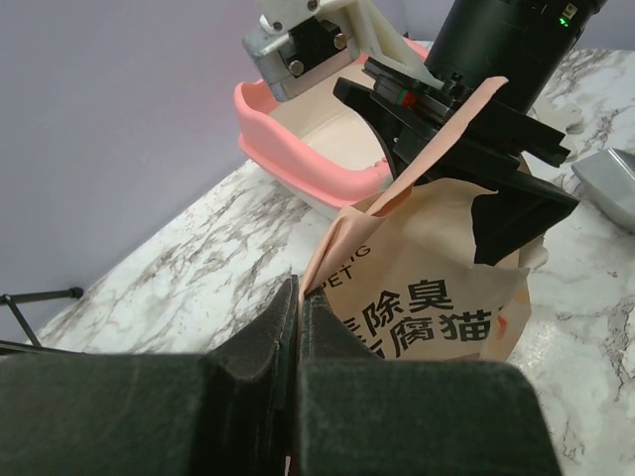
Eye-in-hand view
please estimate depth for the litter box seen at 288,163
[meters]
0.503 m from the camera.
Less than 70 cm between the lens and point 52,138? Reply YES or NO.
YES
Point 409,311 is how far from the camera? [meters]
0.186 m or so.
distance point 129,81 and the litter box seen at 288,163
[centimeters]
Looks like 28.8 cm.
